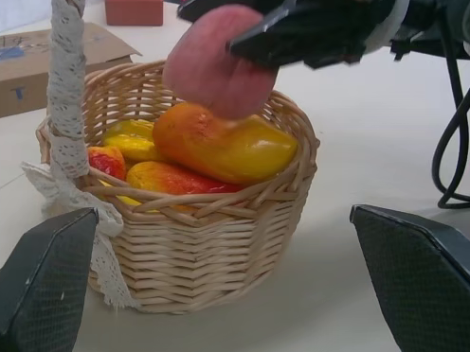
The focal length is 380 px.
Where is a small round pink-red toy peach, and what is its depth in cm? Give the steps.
Location: (217, 62)
Edge pixels: (204, 106), (250, 8)
Span in the image = sqrt((250 - 204)**2 + (106 - 8)**2) = 108 px
True span ~ 5.4 cm
Depth = focal length * true span / span in the image = 380 * 5.4 / 108 = 19.0 cm
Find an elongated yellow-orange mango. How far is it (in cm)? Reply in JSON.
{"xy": [225, 143], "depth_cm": 26.0}
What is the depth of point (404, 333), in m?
0.078
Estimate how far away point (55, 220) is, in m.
0.083
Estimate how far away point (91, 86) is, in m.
0.295
